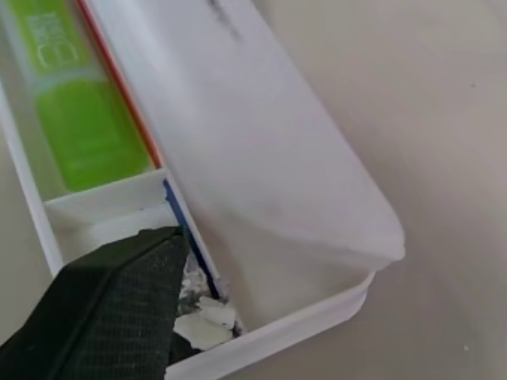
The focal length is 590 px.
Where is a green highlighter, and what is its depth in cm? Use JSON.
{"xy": [88, 127], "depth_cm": 18.8}
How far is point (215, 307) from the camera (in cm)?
15.0
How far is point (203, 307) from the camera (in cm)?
14.9
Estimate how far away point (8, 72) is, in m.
0.200
